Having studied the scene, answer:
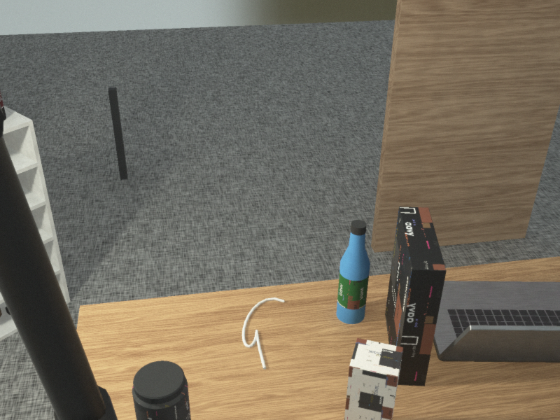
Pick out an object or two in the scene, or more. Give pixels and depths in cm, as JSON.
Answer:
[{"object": "jar", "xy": [161, 392], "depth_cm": 97.4}, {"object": "box", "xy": [414, 292], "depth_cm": 107.5}, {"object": "bottle", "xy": [353, 277], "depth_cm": 126.8}]

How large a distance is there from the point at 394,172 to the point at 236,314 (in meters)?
1.282

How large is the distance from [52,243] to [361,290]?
1.347m

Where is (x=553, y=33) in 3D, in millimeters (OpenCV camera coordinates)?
(972, -629, 2268)

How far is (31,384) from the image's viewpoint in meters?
2.027

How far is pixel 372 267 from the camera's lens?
2.573 m

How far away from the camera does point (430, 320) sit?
3.627 ft

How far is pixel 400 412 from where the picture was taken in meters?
1.138

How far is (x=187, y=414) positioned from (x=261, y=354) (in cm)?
25.5

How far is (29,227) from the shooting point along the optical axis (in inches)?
27.52

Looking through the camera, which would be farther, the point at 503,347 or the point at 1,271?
the point at 503,347

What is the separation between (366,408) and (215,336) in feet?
1.303

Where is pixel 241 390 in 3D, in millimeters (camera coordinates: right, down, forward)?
(-70, 334, 1176)

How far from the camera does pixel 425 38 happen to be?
219.3 cm

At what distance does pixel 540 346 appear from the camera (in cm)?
114.2

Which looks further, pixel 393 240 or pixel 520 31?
pixel 393 240

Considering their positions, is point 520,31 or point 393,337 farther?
point 520,31

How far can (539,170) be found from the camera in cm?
257.8
